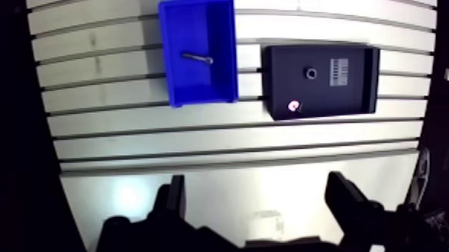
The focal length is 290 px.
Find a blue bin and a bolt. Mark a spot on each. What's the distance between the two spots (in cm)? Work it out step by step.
Blue bin: at (188, 90), depth ≈ 47.6 cm
Bolt: at (197, 56), depth ≈ 45.2 cm
Offset in the image plane ≈ 5.3 cm
Depth offset = 47.6 - 45.2 = 2.4 cm
Straight-line distance = √(offset in the image plane² + depth offset²) = √(5.3² + 2.4²) = 5.8 cm
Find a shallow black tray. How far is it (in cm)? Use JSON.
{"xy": [329, 95], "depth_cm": 49.4}
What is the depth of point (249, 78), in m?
0.485
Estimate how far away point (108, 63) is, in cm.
46.2
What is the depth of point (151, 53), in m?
0.458
